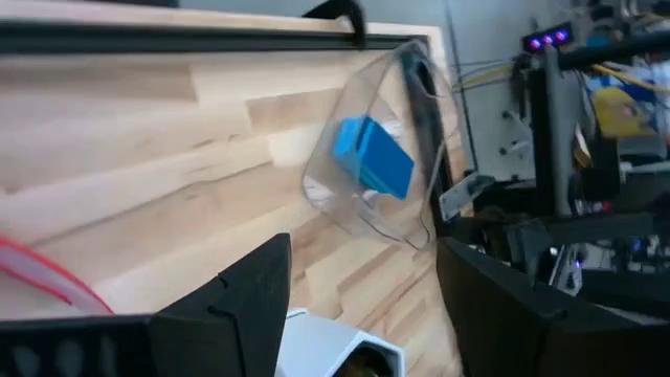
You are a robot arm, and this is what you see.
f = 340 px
Subtracting the depth of the spot at (46, 32) from that of the spot at (340, 23) gives 0.233 metres.
The spot at (257, 252) appears at a camera distance of 0.090 metres.
Between the spot at (95, 152) and the spot at (460, 192), the lens is nearest to the spot at (95, 152).
